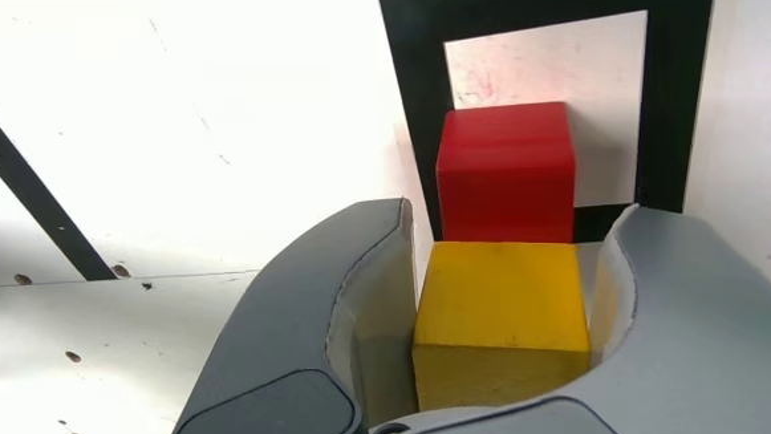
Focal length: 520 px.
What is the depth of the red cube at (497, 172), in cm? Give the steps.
Physical size ≈ 4.0 cm
Edge pixels: (437, 172), (576, 172)
Size in pixels = 576 - 437 = 139 px
Depth = focal length × physical size / size in pixels = 520 × 4.0 / 139 = 15.0 cm
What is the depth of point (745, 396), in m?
0.060
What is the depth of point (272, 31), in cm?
17.2
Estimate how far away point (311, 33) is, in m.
0.171
